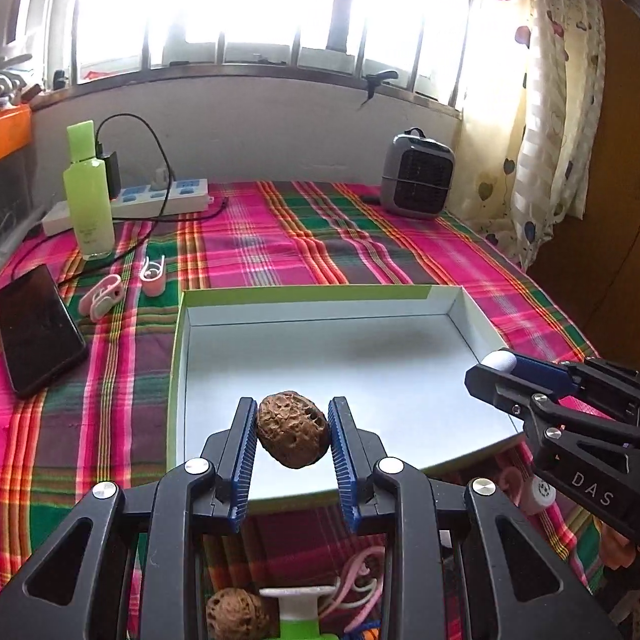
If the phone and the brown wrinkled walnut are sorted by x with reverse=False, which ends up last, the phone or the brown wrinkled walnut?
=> the brown wrinkled walnut
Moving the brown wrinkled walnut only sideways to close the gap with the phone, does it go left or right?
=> left
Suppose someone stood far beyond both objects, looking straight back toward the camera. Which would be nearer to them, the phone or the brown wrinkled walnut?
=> the phone
